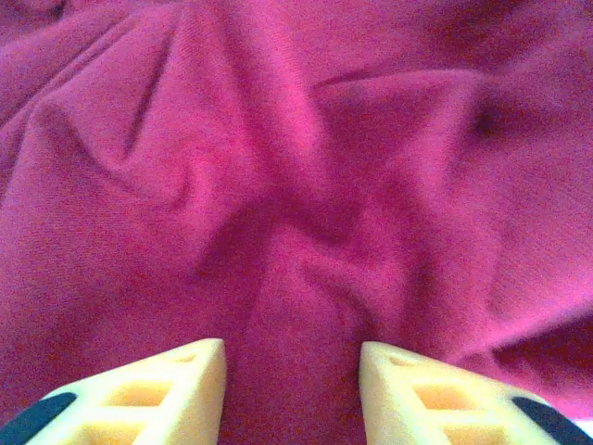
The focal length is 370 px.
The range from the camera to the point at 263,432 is 94 millimeters.
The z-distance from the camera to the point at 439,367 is 75 millimeters.
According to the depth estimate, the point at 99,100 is 98 millimeters from the camera.
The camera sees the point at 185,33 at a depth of 107 millimeters.
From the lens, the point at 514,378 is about 90 millimeters away.
